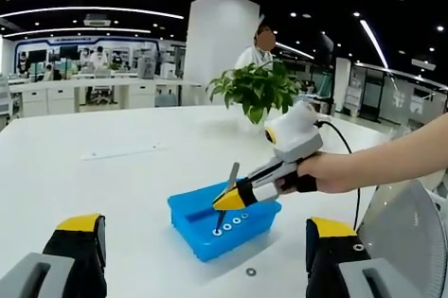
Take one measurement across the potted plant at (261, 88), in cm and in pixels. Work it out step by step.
True size ≈ 30.6 cm
Edge pixels: (226, 105), (289, 76)
Size in the image = √((289 − 226)² + (105 − 76)²) = 69 px
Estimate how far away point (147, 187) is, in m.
0.42
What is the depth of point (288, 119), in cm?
25.5
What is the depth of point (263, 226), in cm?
30.1
